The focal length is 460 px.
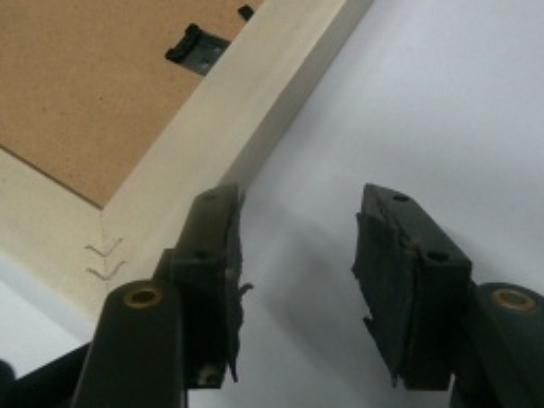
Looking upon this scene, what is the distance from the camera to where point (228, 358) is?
7.7 cm

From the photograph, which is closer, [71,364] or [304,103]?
[71,364]

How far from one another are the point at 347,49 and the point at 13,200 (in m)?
0.110

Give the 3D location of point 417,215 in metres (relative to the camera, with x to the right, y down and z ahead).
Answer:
(0.027, 0.002, 0.088)

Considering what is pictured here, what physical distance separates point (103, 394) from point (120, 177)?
0.076m

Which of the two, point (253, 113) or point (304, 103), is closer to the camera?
point (253, 113)

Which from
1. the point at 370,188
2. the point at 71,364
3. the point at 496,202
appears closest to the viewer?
the point at 71,364

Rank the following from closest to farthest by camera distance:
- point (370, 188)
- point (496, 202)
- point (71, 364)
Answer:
point (71, 364) → point (370, 188) → point (496, 202)

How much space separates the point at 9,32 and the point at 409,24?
139mm

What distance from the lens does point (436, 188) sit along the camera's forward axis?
13.0 centimetres

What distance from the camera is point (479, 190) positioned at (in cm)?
12.9

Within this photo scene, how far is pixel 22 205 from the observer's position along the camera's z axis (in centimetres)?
10.6

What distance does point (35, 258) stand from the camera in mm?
97

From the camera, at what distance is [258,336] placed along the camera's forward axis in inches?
4.67

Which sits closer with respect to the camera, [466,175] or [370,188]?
[370,188]

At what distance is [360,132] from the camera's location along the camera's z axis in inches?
5.49

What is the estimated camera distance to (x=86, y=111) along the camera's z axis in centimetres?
13.6

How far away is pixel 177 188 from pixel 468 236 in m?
0.077

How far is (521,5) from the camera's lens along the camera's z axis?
0.154 m

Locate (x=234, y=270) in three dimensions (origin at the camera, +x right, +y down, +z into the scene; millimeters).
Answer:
(-7, 12, 82)

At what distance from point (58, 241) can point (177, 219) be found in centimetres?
2.7

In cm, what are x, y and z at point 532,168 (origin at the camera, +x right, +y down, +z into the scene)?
(7.2, -1.0, 13.0)

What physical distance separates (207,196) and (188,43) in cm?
6.5
